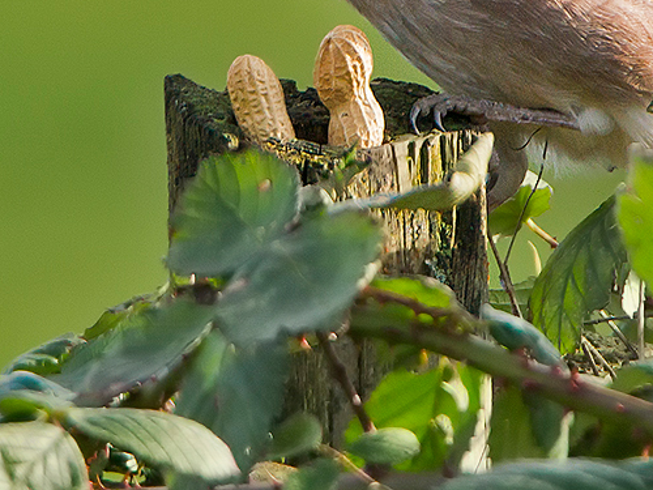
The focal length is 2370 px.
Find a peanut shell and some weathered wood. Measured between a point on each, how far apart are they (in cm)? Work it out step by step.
Peanut shell: pixel (257, 99), depth ≈ 69.1 cm
Weathered wood: pixel (380, 174), depth ≈ 64.2 cm
Gap across the image ≈ 3.8 cm
Depth gap = 69.1 - 64.2 = 4.9 cm
Total distance = √(gap across the image² + depth gap²) = √(3.8² + 4.9²) = 6.2 cm
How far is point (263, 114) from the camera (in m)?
0.690
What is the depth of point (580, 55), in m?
0.914
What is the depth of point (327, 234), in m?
0.504
